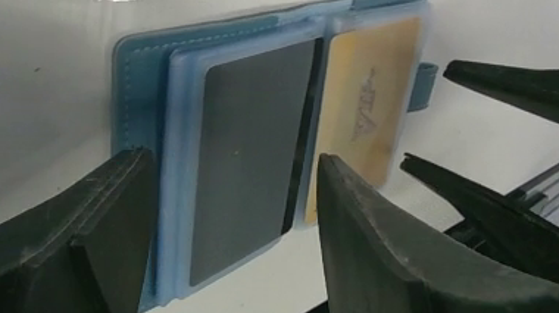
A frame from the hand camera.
- What's the camera depth reading for the tan-orange card? Roughly is fine. Don't use digits.
- Nine inches.
- How far must I translate sideways so my jaws align with the tan-orange card? Roughly is fine. Don't use digits.
- Right: two inches.
